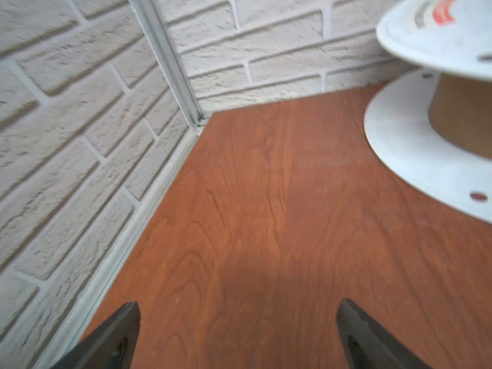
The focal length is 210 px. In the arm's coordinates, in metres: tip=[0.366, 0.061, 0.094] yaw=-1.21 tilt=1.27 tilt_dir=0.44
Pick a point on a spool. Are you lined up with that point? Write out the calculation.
Spool: pixel (446, 179)
Spot straight below the gripper: (269, 348)
Offset right in the picture ≈ 0.183 m
Offset up in the picture ≈ 0.114 m
Picture right, in the arm's axes = (cos(yaw), sin(yaw)) = (cos(-1.21), sin(-1.21)) = (0.353, -0.936)
Picture up, in the arm's axes = (-sin(yaw), cos(yaw)) = (0.936, 0.353)
Move = offset right × picture right + offset up × picture up = 0.183 × (0.353, -0.936) + 0.114 × (0.936, 0.353) = (0.171, -0.131) m
Target = tip + move = (0.366, 0.061) + (0.171, -0.131) = (0.537, -0.070) m
Length of the move = √(0.171² + (-0.131)²) = 0.215 m
Lined up (within 0.02 m)? 0.215 ≥ 0.02, so no
